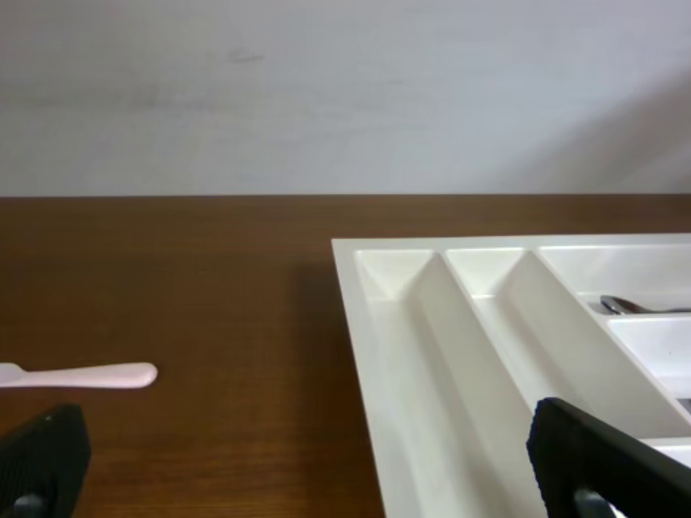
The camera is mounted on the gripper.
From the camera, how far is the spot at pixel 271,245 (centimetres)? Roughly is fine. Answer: 50
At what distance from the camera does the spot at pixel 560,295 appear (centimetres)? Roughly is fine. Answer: 37
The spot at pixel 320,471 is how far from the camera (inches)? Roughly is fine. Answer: 11
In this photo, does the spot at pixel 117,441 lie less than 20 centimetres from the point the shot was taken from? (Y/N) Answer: N
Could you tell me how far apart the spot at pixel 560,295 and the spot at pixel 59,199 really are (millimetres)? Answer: 569
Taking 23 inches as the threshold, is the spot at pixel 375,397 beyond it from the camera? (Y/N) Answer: N
